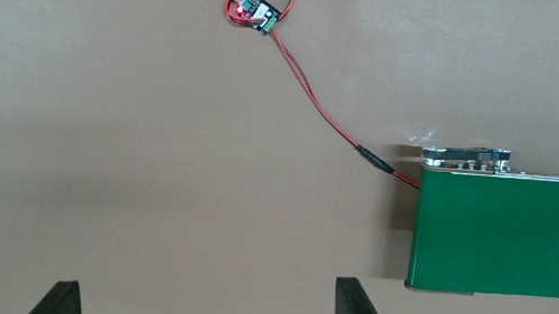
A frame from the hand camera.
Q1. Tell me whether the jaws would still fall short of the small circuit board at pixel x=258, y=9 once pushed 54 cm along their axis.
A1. no

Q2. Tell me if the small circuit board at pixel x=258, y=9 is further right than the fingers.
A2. yes

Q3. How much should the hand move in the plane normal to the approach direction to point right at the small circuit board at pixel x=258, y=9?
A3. right 3.5 cm, up 17.4 cm

